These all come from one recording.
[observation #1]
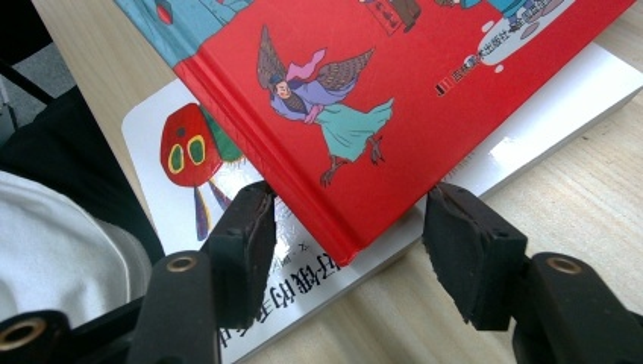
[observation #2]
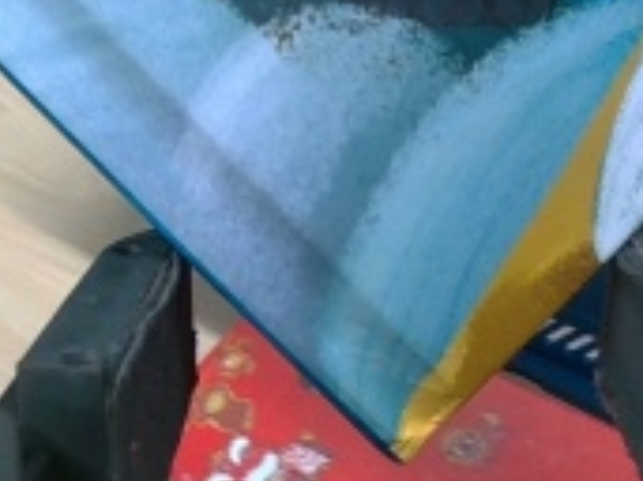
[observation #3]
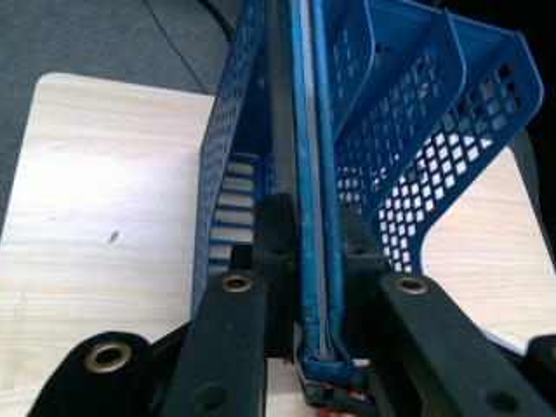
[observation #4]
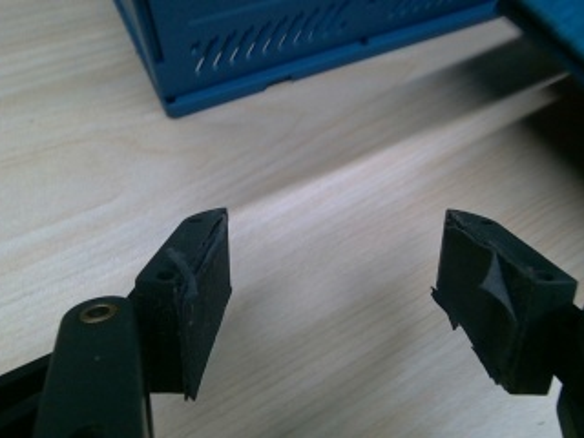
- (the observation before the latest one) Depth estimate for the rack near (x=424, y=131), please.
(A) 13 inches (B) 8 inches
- (A) 13 inches
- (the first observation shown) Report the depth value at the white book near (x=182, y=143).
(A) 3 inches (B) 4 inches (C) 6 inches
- (C) 6 inches
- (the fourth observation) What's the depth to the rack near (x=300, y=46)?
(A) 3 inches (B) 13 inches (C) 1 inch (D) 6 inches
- (D) 6 inches
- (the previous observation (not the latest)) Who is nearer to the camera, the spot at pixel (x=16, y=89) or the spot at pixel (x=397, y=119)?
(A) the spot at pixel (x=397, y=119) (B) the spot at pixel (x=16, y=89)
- (A) the spot at pixel (x=397, y=119)
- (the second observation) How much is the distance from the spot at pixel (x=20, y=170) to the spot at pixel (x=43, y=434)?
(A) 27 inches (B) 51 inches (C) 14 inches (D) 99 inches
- (C) 14 inches
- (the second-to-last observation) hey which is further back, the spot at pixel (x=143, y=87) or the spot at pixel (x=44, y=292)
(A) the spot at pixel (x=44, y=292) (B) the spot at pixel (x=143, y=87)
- (B) the spot at pixel (x=143, y=87)
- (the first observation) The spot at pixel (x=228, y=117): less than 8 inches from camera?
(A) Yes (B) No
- (A) Yes
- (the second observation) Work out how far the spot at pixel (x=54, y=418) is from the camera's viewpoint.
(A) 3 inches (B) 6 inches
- (A) 3 inches
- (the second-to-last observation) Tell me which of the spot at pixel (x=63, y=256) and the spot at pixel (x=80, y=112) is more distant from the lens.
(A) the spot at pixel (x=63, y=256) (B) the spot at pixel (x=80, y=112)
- (B) the spot at pixel (x=80, y=112)
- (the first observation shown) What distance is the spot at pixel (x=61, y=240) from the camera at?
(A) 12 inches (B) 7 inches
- (B) 7 inches
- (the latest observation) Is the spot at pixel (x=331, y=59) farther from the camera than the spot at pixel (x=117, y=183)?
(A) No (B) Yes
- (B) Yes
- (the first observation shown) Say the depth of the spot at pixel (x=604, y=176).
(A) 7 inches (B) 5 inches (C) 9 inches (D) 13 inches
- (B) 5 inches
